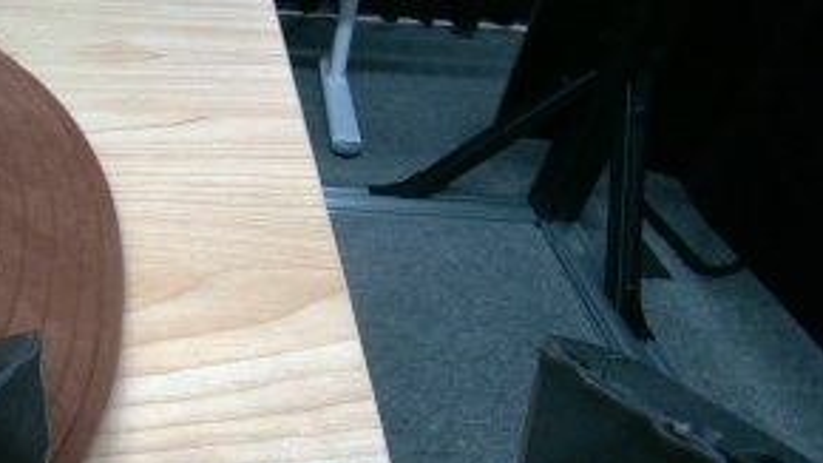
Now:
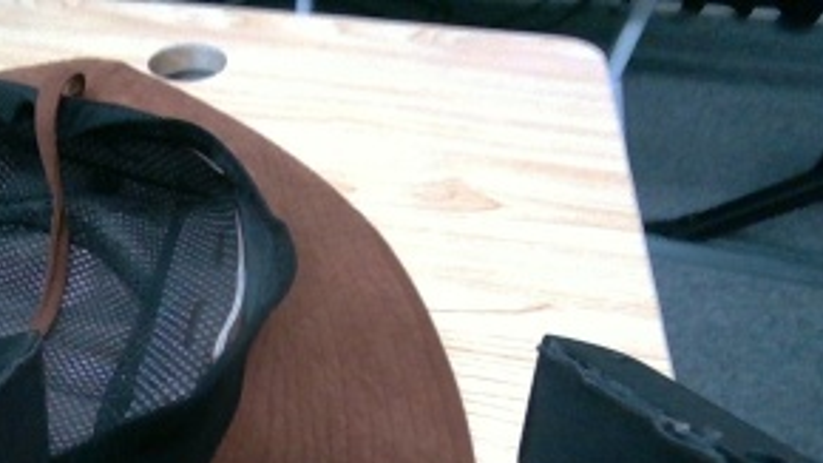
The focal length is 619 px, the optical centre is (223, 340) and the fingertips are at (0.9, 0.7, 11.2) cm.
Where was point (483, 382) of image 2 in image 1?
[136, 176]
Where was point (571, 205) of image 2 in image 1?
[227, 51]
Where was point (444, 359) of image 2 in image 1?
[92, 159]
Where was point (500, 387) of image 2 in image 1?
[153, 179]
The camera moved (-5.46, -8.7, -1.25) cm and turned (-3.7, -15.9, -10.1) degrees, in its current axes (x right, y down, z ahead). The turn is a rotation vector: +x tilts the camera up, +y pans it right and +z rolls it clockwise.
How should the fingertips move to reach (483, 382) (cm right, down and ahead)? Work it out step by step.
In image 1: (136, 176)
Lens distortion: small
Without the rotation = (136, 176) rotated by (3.7, 15.9, 10.1) degrees = (343, 133)
Disparity in y = 133 - 382 = -249 px
Pixels from centre = 133 - 340 = -207 px
Depth = (focal length * move down - pixels from centre * move ahead) / disparity = (619 * (-8.7) - (-207) * (-1.25)) / (-249) = (-5385.3 - 258.75) / (-249) = -5644.05 / (-249) = 22.7 cm
Right of the camera = (x - centre x) * depth / focal length = (483 - 223) * 22.7 / 619 = 9.5 cm
Down from the camera = (y - centre y) * depth / focal length = (382 - 340) * 22.7 / 619 = 1.5 cm
From the fingertips = (right, down, depth) - fingertips = (9.5, 1.5, 22.7) - (0.9, 0.7, 11.2) = (8.6, 0.8, 11.5) cm
Between the fingers? no
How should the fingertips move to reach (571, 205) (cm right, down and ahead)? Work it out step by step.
In image 1: (227, 51)
Lens distortion: small
Without the rotation = (227, 51) rotated by (3.7, 15.9, 10.1) degrees = (466, 5)
Disparity in y = 5 - 205 = -200 px
Pixels from centre = 5 - 340 = -335 px
Depth = (focal length * move down - pixels from centre * move ahead) / disparity = (619 * (-8.7) - (-335) * (-1.25)) / (-200) = (-5385.3 - 418.75) / (-200) = -5804.05 / (-200) = 29.0 cm
Right of the camera = (x - centre x) * depth / focal length = (571 - 223) * 29.0 / 619 = 16.3 cm
Down from the camera = (y - centre y) * depth / focal length = (205 - 340) * 29.0 / 619 = -6.3 cm
From the fingertips = (right, down, depth) - fingertips = (16.3, -6.3, 29.0) - (0.9, 0.7, 11.2) = (15.4, -7.0, 17.8) cm
Between the fingers? no
